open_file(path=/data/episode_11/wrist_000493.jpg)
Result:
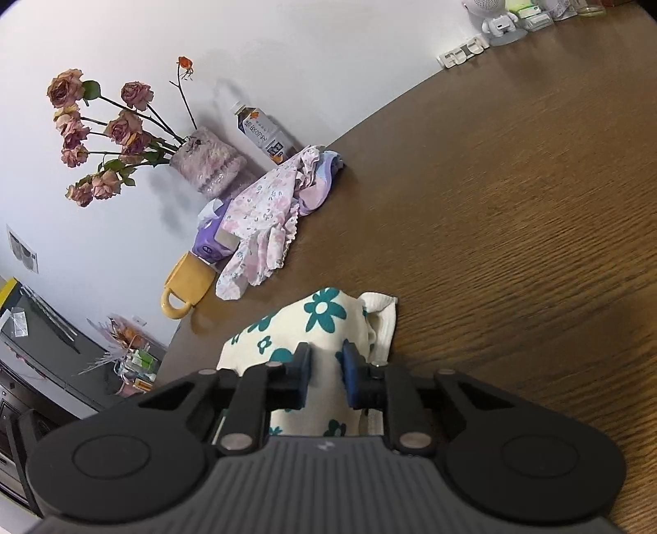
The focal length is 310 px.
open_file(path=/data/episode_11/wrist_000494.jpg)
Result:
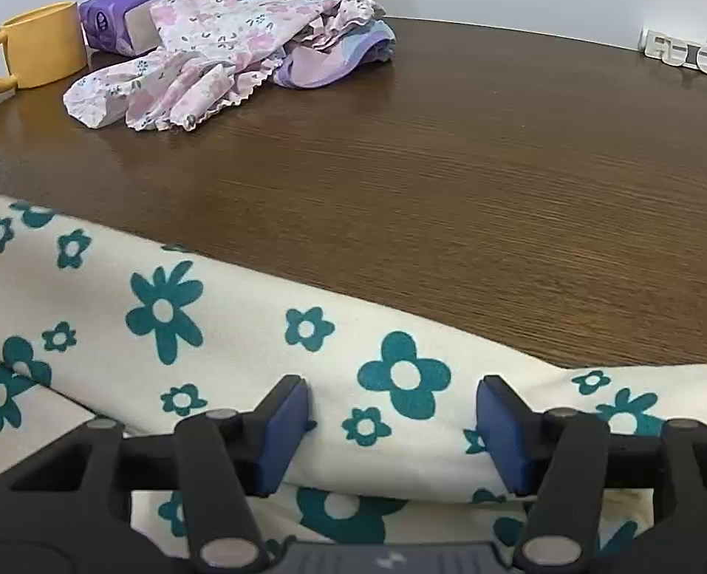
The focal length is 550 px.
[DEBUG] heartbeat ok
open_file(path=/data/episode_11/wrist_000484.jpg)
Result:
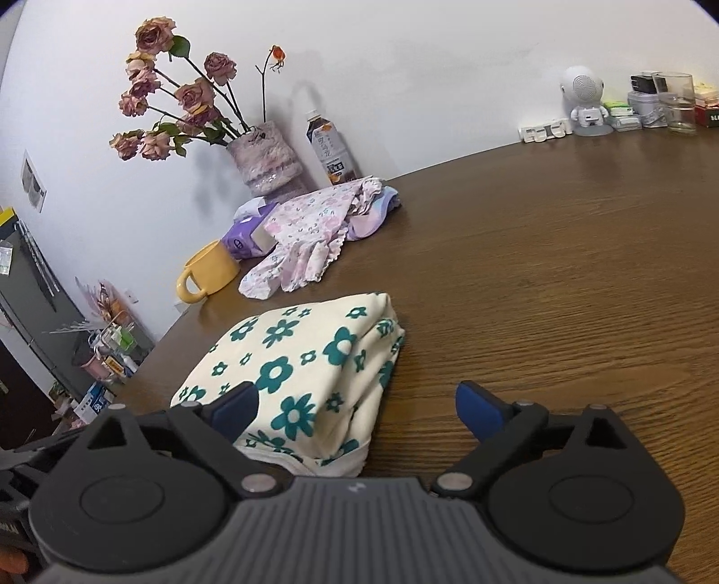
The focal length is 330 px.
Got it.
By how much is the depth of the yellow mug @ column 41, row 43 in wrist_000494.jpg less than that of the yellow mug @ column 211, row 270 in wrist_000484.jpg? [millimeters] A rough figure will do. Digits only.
134
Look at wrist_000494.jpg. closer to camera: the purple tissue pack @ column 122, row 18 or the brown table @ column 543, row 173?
brown table
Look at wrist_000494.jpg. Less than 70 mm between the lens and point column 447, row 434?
nope
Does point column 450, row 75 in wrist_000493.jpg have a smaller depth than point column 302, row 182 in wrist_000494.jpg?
nope
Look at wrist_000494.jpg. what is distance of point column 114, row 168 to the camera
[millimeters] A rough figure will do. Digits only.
323
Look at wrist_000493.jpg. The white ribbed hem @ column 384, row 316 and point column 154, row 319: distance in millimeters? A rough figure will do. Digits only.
1648
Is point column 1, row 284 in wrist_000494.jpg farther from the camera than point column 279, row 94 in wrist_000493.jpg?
nope
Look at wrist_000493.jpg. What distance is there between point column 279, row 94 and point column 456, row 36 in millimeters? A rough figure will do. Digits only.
400
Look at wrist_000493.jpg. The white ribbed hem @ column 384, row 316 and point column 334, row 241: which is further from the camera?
point column 334, row 241
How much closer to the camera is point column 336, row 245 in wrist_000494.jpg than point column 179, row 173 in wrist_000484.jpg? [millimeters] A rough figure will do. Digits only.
657
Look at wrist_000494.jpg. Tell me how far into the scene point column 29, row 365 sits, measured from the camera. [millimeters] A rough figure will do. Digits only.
172
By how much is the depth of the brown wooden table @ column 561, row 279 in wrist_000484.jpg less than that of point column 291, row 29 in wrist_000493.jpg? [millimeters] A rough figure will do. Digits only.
230
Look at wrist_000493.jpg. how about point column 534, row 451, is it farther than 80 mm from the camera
nope
